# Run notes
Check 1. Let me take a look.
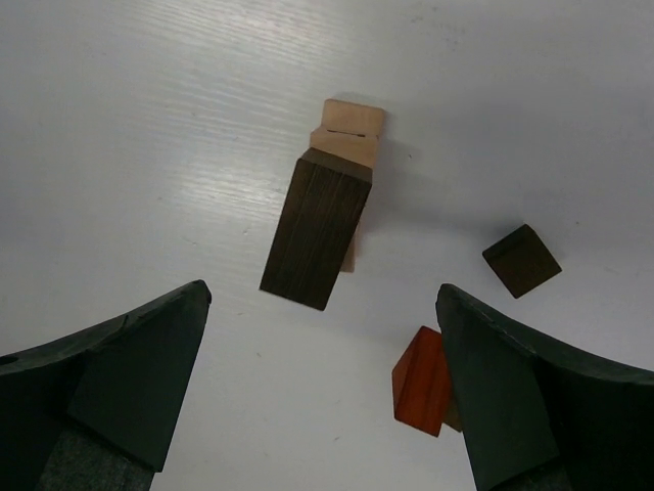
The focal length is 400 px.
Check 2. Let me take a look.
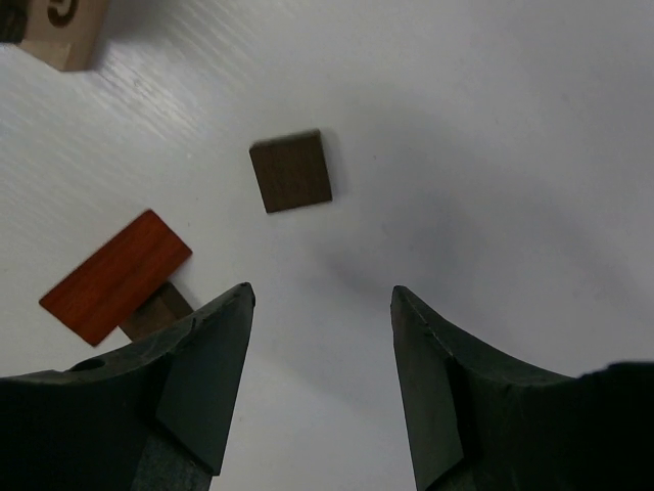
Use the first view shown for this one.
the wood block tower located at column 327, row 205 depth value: 15.4 cm.
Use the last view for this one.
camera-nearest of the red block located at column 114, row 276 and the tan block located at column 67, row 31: The tan block.
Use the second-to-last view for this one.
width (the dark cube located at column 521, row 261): 2.9 cm.
